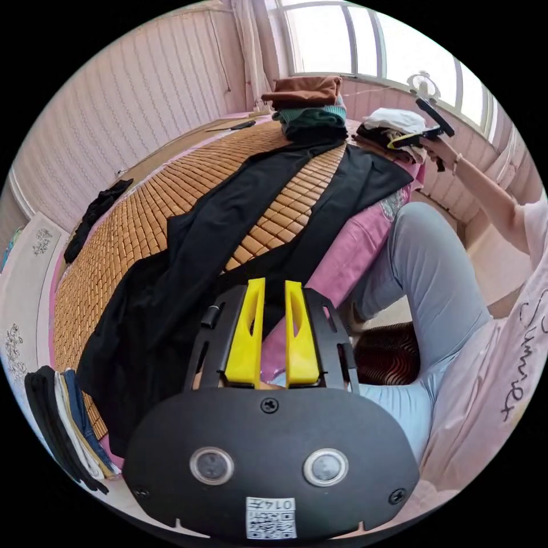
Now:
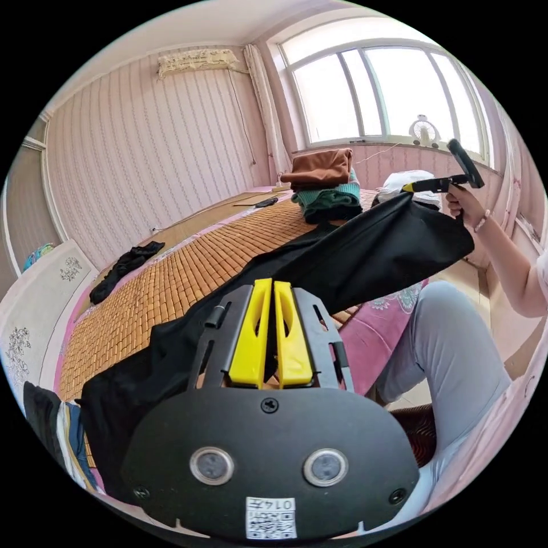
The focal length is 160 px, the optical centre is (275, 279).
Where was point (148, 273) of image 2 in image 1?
[120, 208]
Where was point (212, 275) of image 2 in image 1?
[189, 190]
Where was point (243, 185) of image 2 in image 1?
[216, 113]
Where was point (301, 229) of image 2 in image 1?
[282, 144]
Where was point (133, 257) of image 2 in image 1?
[102, 200]
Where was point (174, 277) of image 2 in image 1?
[148, 202]
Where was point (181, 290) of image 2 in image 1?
[157, 210]
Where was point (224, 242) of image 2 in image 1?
[199, 161]
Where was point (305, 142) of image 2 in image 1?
[289, 71]
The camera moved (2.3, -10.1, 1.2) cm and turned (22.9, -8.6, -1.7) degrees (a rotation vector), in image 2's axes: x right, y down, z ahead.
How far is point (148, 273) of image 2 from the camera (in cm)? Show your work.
Match in image 1: (120, 208)
Lens distortion: too large to triangulate
Depth by eye: about 82.6 cm
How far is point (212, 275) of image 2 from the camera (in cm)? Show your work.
Match in image 1: (189, 190)
Lens distortion: too large to triangulate
Depth by eye: about 64.1 cm
